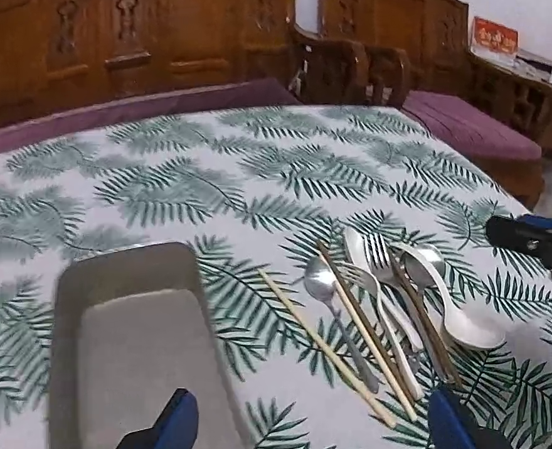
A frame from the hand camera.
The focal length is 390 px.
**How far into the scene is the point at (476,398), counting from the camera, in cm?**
~26.2 cm.

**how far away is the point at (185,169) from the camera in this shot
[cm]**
~54.8 cm.

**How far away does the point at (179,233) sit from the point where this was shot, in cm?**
~42.4 cm.

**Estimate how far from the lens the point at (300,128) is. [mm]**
~703 mm.

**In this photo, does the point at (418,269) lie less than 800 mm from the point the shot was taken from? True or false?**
True.

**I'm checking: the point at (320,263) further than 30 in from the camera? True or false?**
False.

